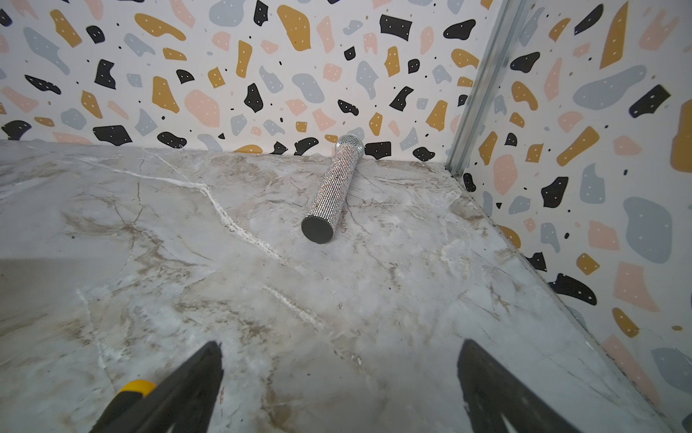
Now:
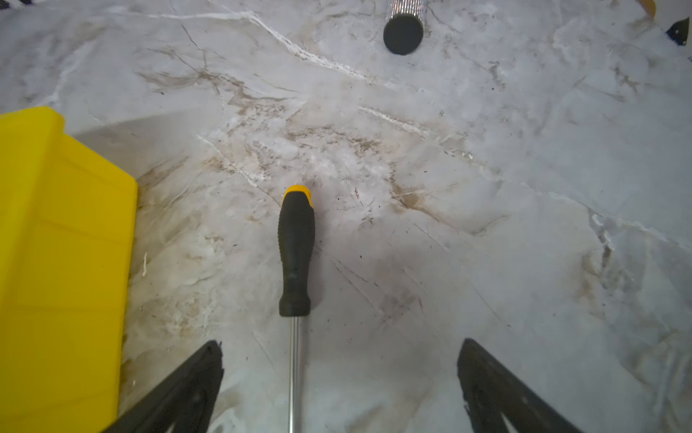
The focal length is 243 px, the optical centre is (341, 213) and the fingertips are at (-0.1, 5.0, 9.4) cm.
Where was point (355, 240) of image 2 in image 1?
out of view
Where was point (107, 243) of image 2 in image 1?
out of view
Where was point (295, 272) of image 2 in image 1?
out of view
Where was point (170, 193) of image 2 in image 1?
out of view
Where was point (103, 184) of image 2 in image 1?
out of view
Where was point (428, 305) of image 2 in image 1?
out of view
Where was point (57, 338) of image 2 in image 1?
out of view
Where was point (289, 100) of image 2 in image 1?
[198, 266]
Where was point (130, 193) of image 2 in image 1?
out of view
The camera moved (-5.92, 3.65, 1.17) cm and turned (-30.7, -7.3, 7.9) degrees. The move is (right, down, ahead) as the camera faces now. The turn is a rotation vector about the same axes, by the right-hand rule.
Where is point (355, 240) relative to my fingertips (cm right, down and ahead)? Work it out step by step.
Match in image 1: out of view, so can't triangulate
Estimated depth ≈ 18.4 cm
Right of the camera = (x - centre x) × depth / focal length = (355 - 341) × 18.4 / 243 = 1.1 cm
Down from the camera = (y - centre y) × depth / focal length = (240 - 213) × 18.4 / 243 = 2.0 cm
Offset = (right, down, depth) - fingertips = (1.1, 2.0, 18.4) - (-0.1, 5.0, 9.4) = (1.2, -3.0, 9.0) cm
Between the fingers? no
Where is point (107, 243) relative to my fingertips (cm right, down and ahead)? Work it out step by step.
Match in image 1: out of view, so can't triangulate
Estimated depth ≈ 17.5 cm
Right of the camera ≈ -16.9 cm
Down from the camera ≈ 2.0 cm
Offset = (right, down, depth) - fingertips = (-16.9, 2.0, 17.5) - (-0.1, 5.0, 9.4) = (-16.8, -3.0, 8.1) cm
Between the fingers? no
